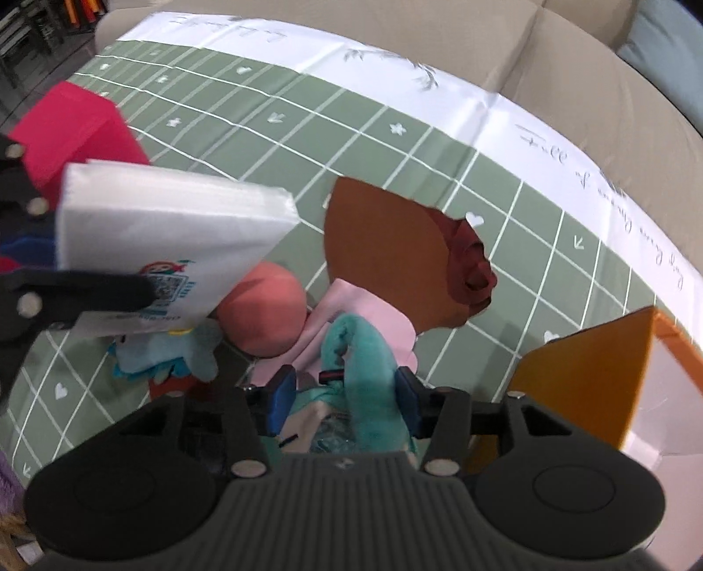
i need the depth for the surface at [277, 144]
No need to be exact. 25 centimeters
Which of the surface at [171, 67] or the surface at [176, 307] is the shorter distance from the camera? the surface at [176, 307]
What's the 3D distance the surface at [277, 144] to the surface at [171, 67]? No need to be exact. 23 centimeters
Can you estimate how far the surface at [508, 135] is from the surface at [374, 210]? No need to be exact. 18 centimeters
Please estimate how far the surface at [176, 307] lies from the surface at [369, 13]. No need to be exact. 48 centimeters
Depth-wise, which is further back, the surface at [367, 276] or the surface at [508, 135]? the surface at [508, 135]
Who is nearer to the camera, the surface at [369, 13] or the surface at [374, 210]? the surface at [374, 210]
